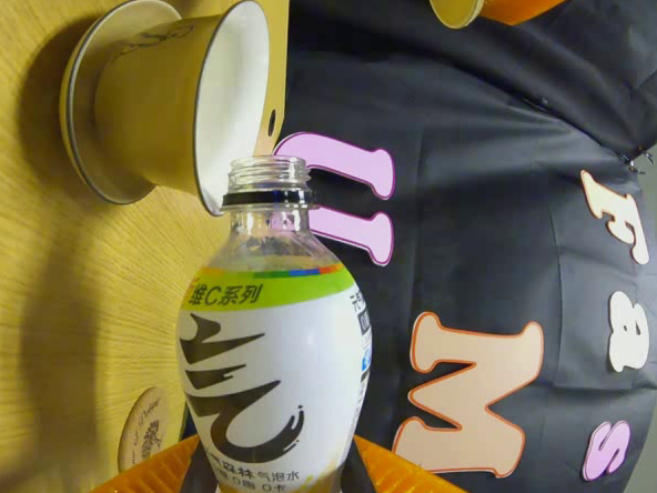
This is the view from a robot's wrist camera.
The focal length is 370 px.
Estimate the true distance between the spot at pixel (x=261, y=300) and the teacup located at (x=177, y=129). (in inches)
Best guess: 2.0 inches.

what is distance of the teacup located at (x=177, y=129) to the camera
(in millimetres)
Estimated at 76 millimetres.

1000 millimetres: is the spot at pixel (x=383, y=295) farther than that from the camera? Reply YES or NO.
NO

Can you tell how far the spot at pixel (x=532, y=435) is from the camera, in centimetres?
59.6 centimetres from the camera.

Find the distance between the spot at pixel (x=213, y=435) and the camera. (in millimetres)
Around 85 millimetres.

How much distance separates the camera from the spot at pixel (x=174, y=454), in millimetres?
Close to 97 millimetres.

